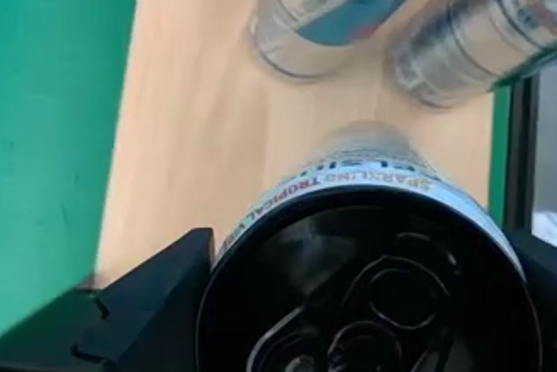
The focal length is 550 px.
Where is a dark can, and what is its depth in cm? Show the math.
Pixel: (371, 355)
Edge pixels: (206, 292), (525, 292)
Apparent span = 525 - 206 = 319 px
Actual span ≈ 5.2 cm
Depth = focal length × actual span / apparent span = 550 × 5.2 / 319 = 9.0 cm
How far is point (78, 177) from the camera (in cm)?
30.0
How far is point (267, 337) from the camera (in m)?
0.090
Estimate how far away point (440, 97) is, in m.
0.284
